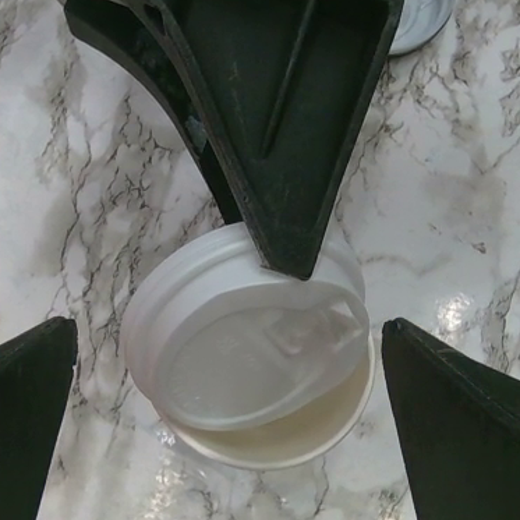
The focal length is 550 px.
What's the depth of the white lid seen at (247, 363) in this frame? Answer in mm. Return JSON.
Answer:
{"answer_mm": 175}
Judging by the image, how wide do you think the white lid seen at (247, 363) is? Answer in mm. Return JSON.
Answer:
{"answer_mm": 85}
